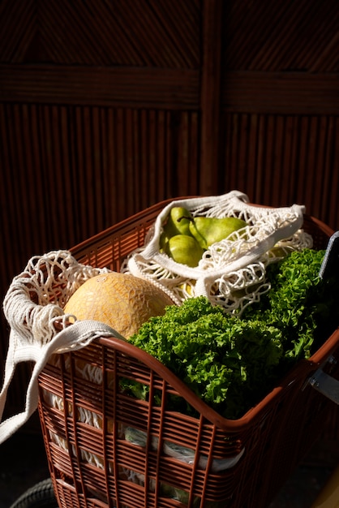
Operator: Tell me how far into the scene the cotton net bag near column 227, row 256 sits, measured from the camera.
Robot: 1.40 meters
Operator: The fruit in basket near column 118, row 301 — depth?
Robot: 1.27 meters
